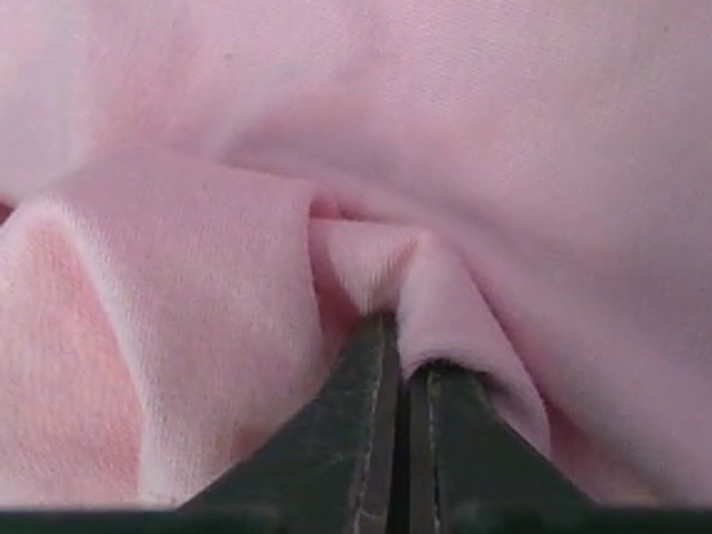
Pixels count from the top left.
Question: At what distance from the camera does point (615,215) appear (cm)? Tell me briefly.
Answer: 12.8 centimeters, roughly.

Question: What's the straight distance from point (43,58) over to point (585,398) (cm)? Tell me briefly.
Answer: Looks like 13.2 centimeters.

Question: what is distance between point (281,23) and point (73,178)
Answer in cm. Tell me briefly.
Answer: About 4.3 centimeters apart.

Question: which one closer to camera, point (493,83) or point (281,23)? Answer in a sentence.
Answer: That's point (493,83).

Question: What's the range from the camera to point (43,58) (cm)? Answer in a sentence.
Answer: Point (43,58) sits about 20.1 centimeters away.

Question: What is the distance between point (118,360) and point (493,83), measured point to point (cm)? Tell me briefly.
Answer: About 6.7 centimeters.

